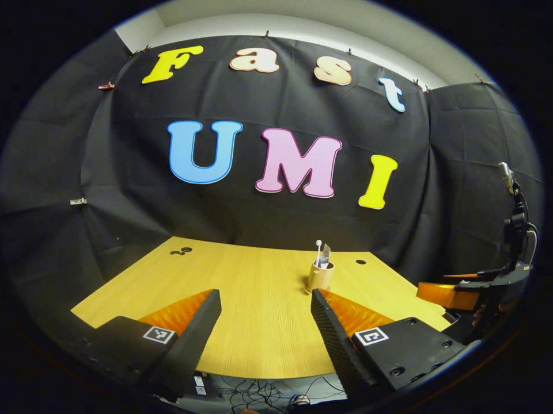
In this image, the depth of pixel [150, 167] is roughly 675 mm.
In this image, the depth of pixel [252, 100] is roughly 660 mm.
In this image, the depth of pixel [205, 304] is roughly 106 mm.
